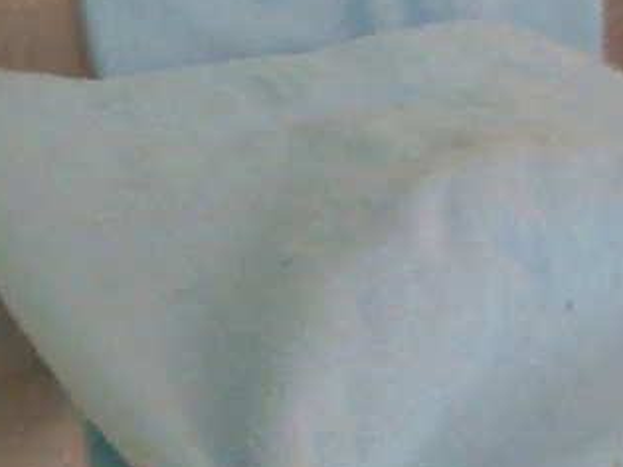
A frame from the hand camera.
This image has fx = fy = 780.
**Is it the case that the spot at pixel (414, 24) is closer to the camera than the spot at pixel (30, 394)?**
no

**Give me the range from the camera to the spot at pixel (72, 196). Tell me briefly.**
Its depth is about 0.193 m.

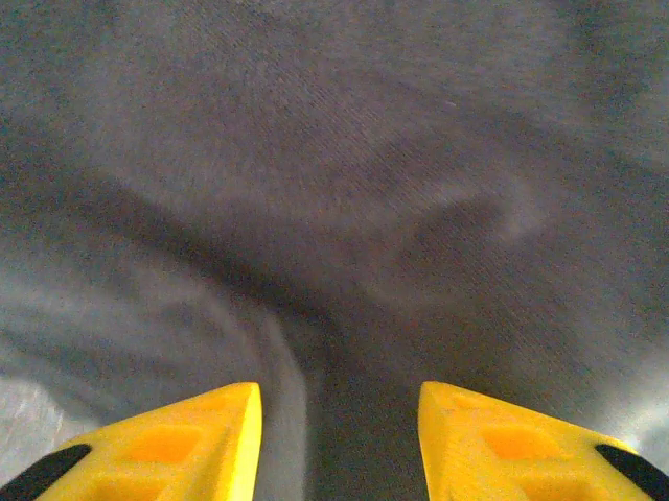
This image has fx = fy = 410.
**Give me the range from the camera to the spot at pixel (622, 280). Tell me briefly.**
Its depth is about 0.097 m.

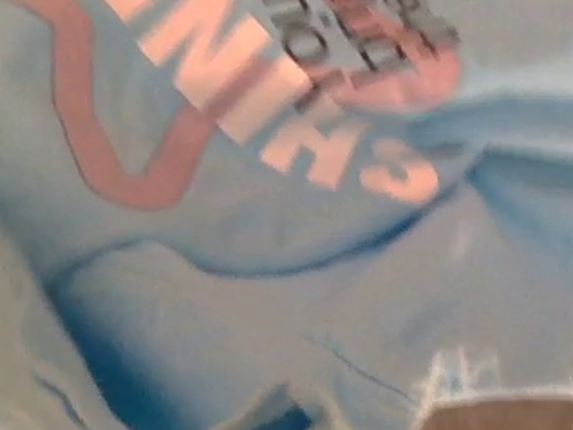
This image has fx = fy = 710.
**Give me the range from the camera to the spot at pixel (535, 67). Tell me briefly.**
Its depth is about 0.239 m.

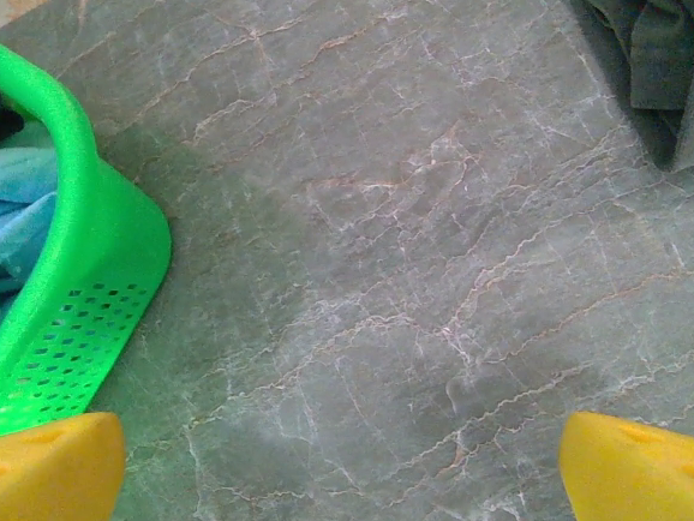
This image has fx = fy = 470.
**Give me the range from the camera to the spot at pixel (381, 400). Tell me briefly.**
Its depth is about 0.212 m.

